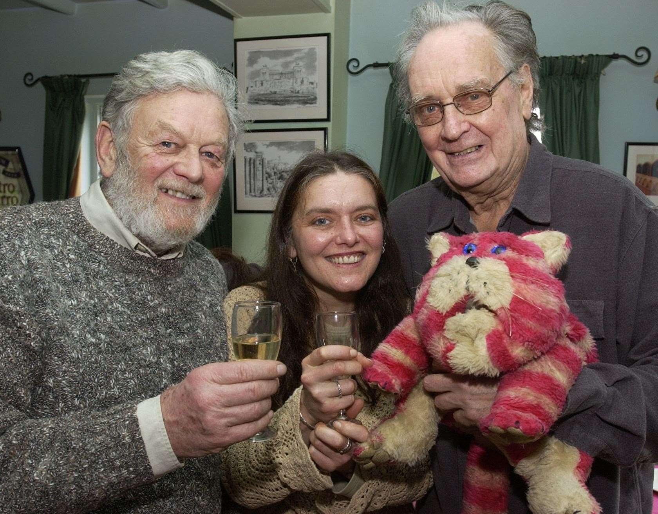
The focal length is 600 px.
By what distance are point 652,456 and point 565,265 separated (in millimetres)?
477

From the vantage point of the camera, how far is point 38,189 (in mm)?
6113

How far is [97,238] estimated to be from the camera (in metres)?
1.41

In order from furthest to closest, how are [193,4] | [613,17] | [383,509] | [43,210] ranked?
[193,4], [613,17], [383,509], [43,210]

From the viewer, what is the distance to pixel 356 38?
4.86 meters

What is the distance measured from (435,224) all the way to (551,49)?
136 inches

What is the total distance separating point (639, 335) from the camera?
1.41 metres

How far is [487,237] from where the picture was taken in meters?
1.24

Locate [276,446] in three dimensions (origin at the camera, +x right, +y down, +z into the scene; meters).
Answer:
(-0.13, 0.48, 1.51)

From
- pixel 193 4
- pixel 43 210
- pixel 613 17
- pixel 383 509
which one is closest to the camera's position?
pixel 43 210

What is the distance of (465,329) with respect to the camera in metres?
1.10

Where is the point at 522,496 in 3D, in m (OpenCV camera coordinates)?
(0.46, 0.57, 1.43)

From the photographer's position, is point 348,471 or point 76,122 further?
point 76,122

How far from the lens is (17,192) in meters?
6.07

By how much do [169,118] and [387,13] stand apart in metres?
3.81

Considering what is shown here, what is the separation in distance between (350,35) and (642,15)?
2.19 metres

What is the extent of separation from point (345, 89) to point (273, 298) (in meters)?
3.33

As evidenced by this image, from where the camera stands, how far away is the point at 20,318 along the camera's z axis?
1.18 meters

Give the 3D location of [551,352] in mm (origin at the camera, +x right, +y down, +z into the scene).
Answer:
(436, 187, 1165)

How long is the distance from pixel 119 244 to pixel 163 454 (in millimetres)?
540

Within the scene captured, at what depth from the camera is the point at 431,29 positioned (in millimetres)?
1608

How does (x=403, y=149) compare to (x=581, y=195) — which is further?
(x=403, y=149)

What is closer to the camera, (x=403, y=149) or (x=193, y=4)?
(x=403, y=149)
